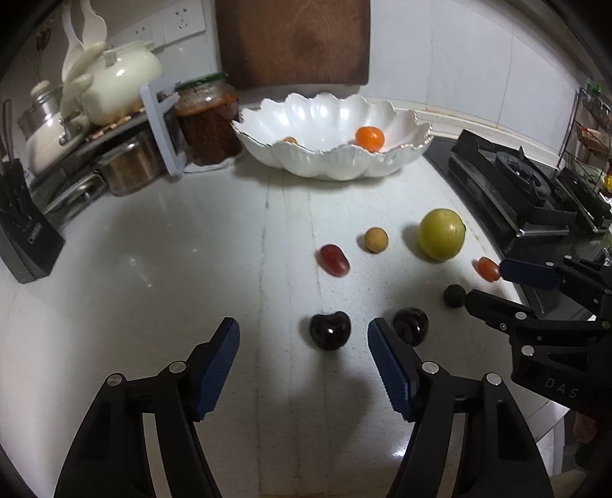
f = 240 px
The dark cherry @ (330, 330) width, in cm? 2.7 cm wide.
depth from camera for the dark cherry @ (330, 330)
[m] 0.144 m or so.
